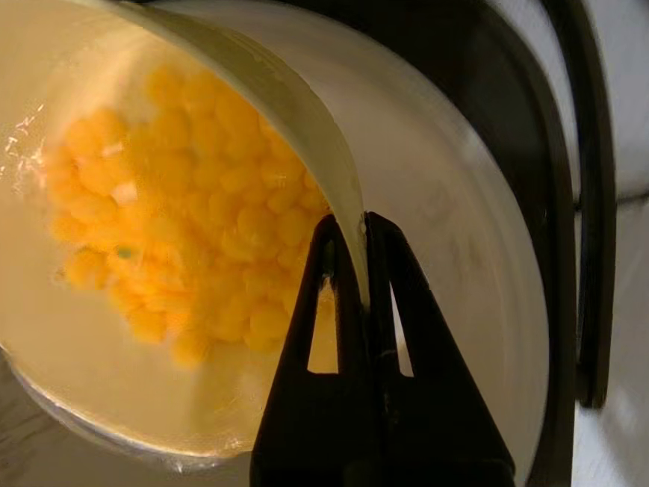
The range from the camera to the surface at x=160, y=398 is 191 mm.
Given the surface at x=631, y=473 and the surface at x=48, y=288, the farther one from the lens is the surface at x=631, y=473.
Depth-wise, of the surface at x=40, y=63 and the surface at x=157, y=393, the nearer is the surface at x=40, y=63.
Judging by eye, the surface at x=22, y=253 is 188 mm from the camera.
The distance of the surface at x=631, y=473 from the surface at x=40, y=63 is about 375 mm.
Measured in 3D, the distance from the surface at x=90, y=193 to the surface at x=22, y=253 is 38 mm.
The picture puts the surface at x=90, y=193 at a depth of 185 mm.
